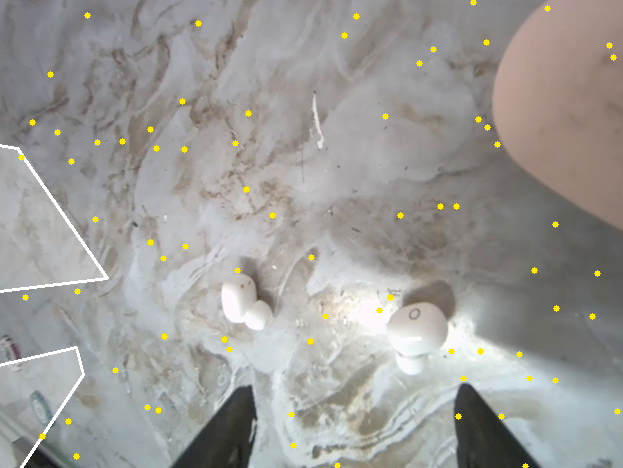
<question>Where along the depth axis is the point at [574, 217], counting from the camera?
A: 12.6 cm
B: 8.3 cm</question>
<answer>B</answer>
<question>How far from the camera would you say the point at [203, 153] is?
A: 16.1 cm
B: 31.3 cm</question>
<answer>A</answer>
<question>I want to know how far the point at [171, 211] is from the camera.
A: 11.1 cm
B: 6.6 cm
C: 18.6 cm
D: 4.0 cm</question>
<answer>C</answer>
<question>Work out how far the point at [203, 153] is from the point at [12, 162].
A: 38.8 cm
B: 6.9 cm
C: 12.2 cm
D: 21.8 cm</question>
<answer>D</answer>
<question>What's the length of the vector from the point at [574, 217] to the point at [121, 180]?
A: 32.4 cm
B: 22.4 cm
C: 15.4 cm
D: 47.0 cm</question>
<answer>B</answer>
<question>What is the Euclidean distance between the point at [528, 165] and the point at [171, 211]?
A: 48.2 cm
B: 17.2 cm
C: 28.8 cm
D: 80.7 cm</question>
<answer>B</answer>
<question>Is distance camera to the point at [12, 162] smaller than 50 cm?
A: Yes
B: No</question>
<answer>A</answer>
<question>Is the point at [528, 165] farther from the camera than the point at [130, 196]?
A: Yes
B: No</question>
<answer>B</answer>
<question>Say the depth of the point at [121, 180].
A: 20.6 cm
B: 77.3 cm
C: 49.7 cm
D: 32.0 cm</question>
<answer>A</answer>
